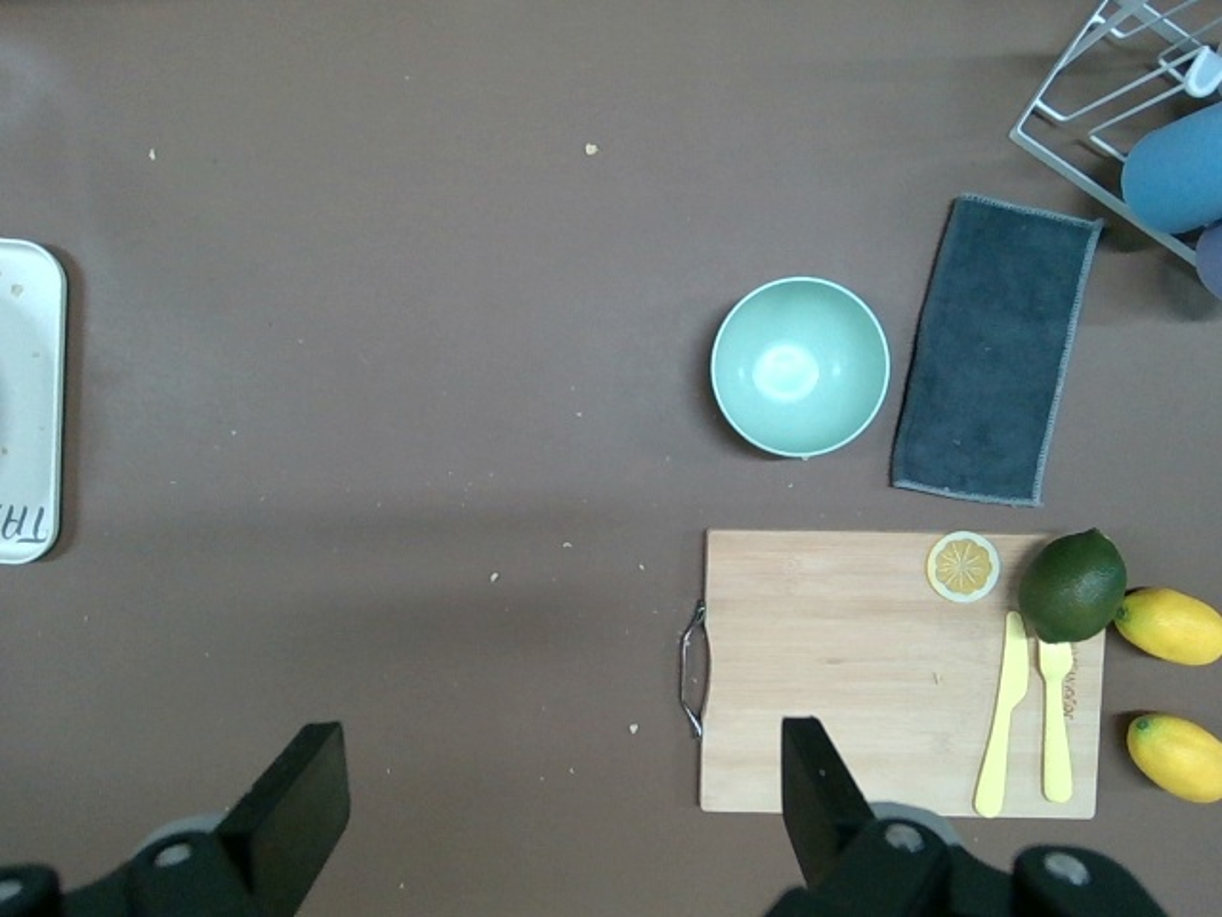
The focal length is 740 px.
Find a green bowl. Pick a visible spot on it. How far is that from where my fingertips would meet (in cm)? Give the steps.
Where the fingertips would meet: at (566, 730), depth: about 16.4 cm
Green bowl: at (799, 348), depth: about 58.8 cm
Forward = object depth - fingertip depth = 58.8 - 16.4 = 42.4 cm
Right of the fingertips: about 15.7 cm
Down from the fingertips: about -14.9 cm
Straight-line distance = sqrt(forward^2 + right^2 + down^2) = sqrt(42.4^2 + 15.7^2 + (-14.9)^2) = 47.6 cm
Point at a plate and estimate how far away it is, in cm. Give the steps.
Location: (31, 276)
Edges: (33, 243), (33, 558)
Span in the image = 558 - 243 = 315 px
True span: about 25.8 cm
Depth = focal length * true span / span in the image = 740 * 25.8 / 315 = 60.6 cm
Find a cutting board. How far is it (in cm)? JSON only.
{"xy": [829, 629], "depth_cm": 60.3}
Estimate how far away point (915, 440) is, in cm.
59.9
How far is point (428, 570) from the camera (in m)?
0.613
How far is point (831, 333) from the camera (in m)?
0.575
